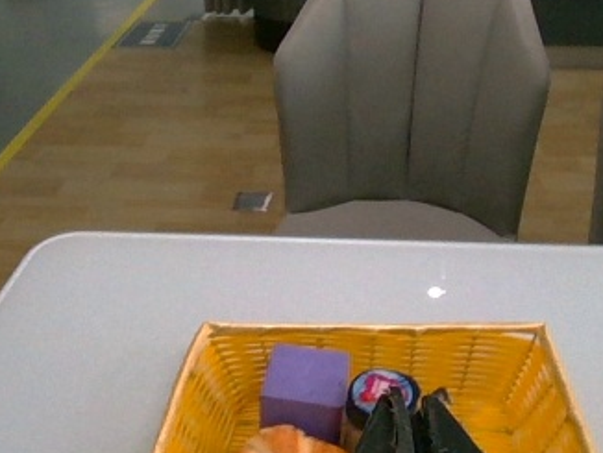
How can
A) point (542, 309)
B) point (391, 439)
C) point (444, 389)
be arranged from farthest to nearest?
point (542, 309) > point (444, 389) > point (391, 439)

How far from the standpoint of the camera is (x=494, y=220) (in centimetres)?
116.4

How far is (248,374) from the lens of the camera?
1.913ft

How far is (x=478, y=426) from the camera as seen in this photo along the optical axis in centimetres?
55.3

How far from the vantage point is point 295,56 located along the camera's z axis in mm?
1065

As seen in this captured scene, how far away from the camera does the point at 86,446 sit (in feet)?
1.859

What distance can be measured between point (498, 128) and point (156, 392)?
681 millimetres

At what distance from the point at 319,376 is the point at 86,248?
39.6cm

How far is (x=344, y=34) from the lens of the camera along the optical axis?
3.561 ft

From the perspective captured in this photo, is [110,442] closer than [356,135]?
Yes

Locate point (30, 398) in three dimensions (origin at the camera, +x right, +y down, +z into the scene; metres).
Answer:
(-0.225, 0.143, 0.616)

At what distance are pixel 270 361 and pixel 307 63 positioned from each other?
0.638 meters

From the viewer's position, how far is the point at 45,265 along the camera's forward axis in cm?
79.2

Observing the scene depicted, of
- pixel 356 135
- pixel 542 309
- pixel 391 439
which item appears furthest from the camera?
pixel 356 135

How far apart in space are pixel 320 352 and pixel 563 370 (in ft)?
0.581

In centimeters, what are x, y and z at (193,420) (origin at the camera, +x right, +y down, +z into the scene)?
(-7.6, 13.7, 51.6)

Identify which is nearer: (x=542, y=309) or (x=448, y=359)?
(x=448, y=359)

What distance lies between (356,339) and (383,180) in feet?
2.178

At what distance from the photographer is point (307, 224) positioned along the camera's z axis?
4.017 ft

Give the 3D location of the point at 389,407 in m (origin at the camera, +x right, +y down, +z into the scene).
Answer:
(0.011, 0.023, 0.092)

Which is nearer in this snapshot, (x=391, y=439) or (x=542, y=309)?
(x=391, y=439)

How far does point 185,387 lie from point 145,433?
0.087 meters

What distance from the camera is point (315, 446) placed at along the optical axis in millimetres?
490
